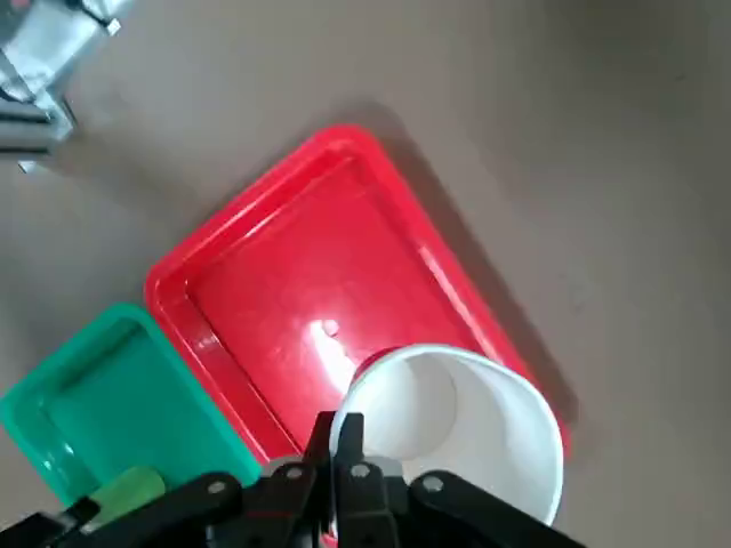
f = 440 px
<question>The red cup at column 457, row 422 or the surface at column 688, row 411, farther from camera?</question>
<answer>The surface at column 688, row 411 is farther.</answer>
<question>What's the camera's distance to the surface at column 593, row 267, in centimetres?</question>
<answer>Roughly 33.7 centimeters.</answer>
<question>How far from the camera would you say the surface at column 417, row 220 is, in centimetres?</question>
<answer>The depth is 32.7 centimeters.</answer>
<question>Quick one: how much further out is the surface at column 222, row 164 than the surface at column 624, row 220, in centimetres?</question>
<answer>Looks like 6.0 centimeters.</answer>
